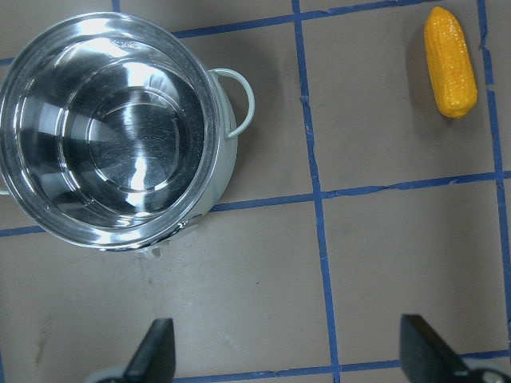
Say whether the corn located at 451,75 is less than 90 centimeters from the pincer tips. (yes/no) yes
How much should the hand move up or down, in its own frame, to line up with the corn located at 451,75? 7 inches up
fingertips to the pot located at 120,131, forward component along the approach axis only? 13 inches
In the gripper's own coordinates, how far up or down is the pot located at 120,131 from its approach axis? 4 inches up
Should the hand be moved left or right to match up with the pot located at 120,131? left
